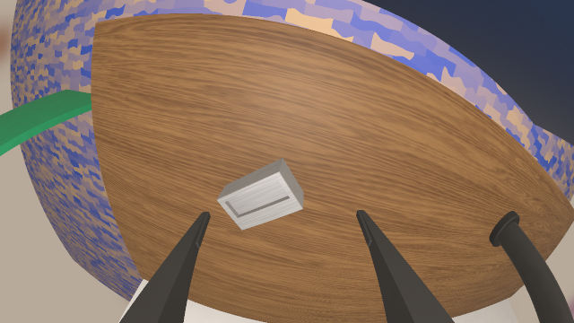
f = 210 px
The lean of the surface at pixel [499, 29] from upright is 0°.
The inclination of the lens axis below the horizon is 64°.
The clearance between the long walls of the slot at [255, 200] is 1.0 inches.
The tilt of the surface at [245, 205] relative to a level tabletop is 0°.
